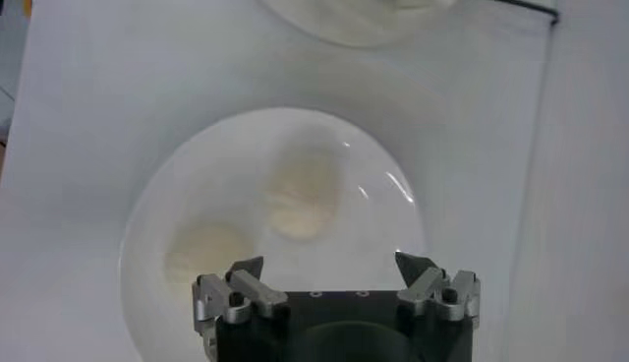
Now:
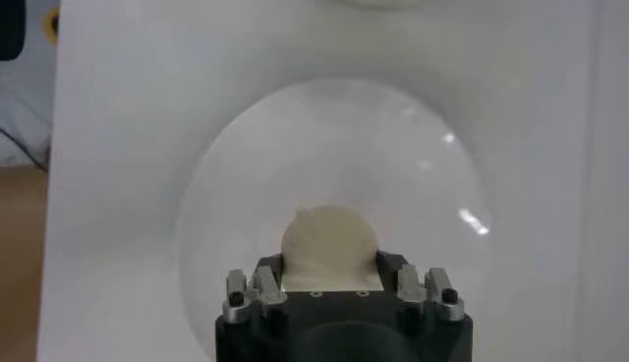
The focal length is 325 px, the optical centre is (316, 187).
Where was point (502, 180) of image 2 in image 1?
[445, 215]
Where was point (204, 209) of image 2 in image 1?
[154, 219]
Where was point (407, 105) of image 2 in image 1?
[360, 139]
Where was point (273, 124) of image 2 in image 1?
[230, 145]
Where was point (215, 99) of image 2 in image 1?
[178, 115]
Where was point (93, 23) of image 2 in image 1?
[63, 29]
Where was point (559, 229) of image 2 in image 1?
[494, 264]
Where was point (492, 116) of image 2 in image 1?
[442, 155]
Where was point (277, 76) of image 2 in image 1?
[241, 98]
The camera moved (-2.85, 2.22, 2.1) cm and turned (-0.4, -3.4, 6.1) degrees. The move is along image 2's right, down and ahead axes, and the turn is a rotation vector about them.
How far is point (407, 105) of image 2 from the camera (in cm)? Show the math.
In image 1: (360, 139)
Lens distortion: small
Corrected for the turn = (360, 139) rotated by (0.4, 3.4, -6.1) degrees = (374, 131)
Parallax in x = 374 - 407 = -33 px
Pixels from centre = 374 - 316 = 58 px
Depth = (focal length * move right - pixels from centre * move ahead) / parallax = (325 * (-2.85) - 58 * 2.1) / (-33) = (-926.25 - 121.8) / (-33) = -1048.05 / (-33) = 31.8 cm
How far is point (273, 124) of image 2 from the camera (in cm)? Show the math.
In image 1: (230, 145)
Lens distortion: small
Corrected for the turn = (230, 145) rotated by (0.4, 3.4, -6.1) degrees = (246, 152)
Parallax in y = 152 - 124 = 28 px
Pixels from centre = 152 - 187 = -35 px
Depth = (focal length * move down - pixels from centre * move ahead) / parallax = (325 * 2.22 - (-35) * 2.1) / 28 = (721.5 - (-73.5)) / 28 = 795 / 28 = 28.4 cm
